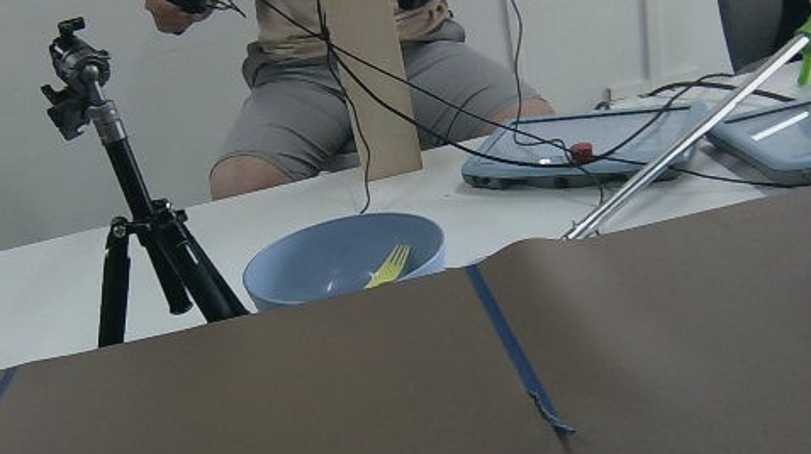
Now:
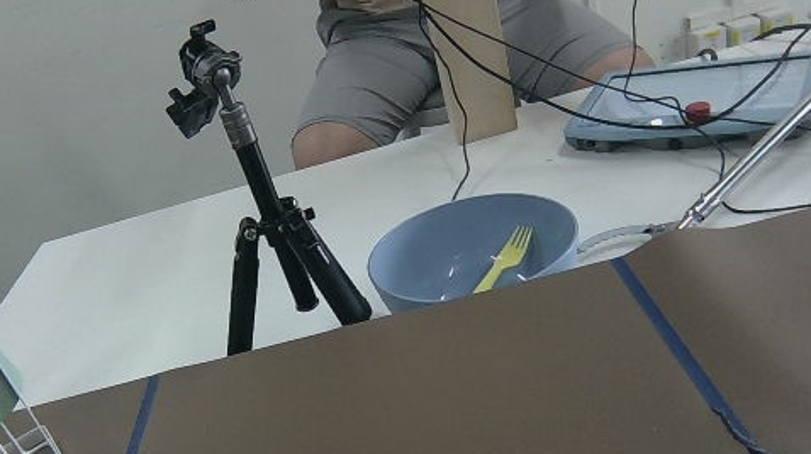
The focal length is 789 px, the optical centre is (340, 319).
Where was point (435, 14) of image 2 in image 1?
[341, 53]
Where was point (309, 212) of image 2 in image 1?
[181, 214]
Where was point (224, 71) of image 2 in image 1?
[93, 68]
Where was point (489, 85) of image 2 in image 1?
[393, 124]
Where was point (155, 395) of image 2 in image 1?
[9, 385]
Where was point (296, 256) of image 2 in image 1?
[165, 256]
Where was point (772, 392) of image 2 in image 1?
[585, 377]
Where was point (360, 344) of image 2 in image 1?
[217, 339]
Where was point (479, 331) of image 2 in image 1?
[331, 327]
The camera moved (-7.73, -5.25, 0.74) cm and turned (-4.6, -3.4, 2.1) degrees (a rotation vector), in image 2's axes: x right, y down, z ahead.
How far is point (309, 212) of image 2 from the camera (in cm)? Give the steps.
Same point in image 1: (181, 214)
Lens distortion: small
Corrected for the turn = (181, 214) rotated by (4.6, 3.4, -2.1) degrees = (222, 155)
Shift in x = 222 - 309 = -87 px
Pixels from centre = 222 - 340 = -118 px
Depth = (focal length × move right - pixels from centre × move ahead) / shift = (789 × (-7.73) - (-118) × 0.74) / (-87) = (-6098.97 - (-87.32)) / (-87) = -6011.65 / (-87) = 69.1 cm
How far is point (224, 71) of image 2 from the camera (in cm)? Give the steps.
Same point in image 1: (93, 68)
Lens distortion: small
Corrected for the turn = (93, 68) rotated by (4.6, 3.4, -2.1) degrees = (127, 10)
Shift in x = 127 - 224 = -97 px
Pixels from centre = 127 - 340 = -213 px
Depth = (focal length × move right - pixels from centre × move ahead) / shift = (789 × (-7.73) - (-213) × 0.74) / (-97) = (-6098.97 - (-157.62)) / (-97) = -5941.35 / (-97) = 61.3 cm
